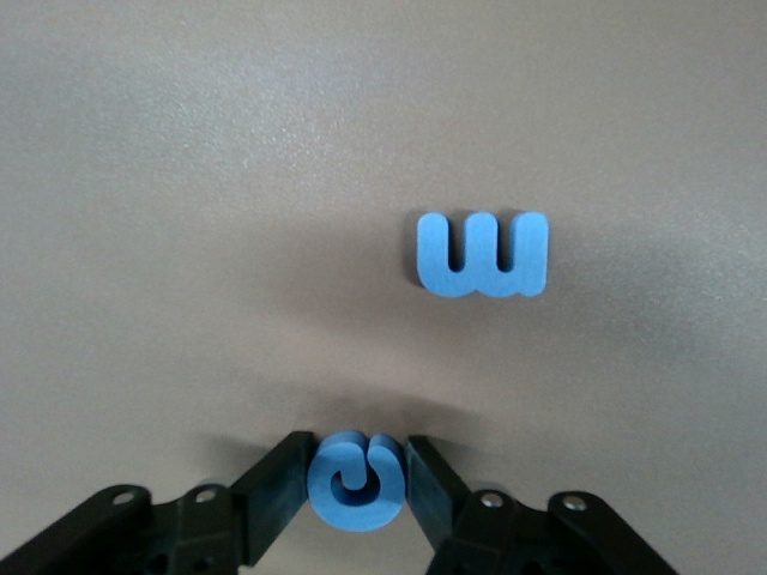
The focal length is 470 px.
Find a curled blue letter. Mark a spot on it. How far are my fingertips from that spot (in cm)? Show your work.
Where the fingertips would meet: at (358, 468), depth ≈ 16.4 cm
Curled blue letter: at (355, 490), depth ≈ 15.1 cm
Forward = object depth - fingertip depth = 15.1 - 16.4 = -1.3 cm
Right of the fingertips ≈ 0.0 cm
Down from the fingertips ≈ 0.2 cm
Distance = √(forward² + right² + down²) = √((-1.3)² + 0.0² + 0.2²) = 1.3 cm
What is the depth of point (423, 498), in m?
0.134
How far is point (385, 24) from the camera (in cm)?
13.0
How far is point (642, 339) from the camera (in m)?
0.143
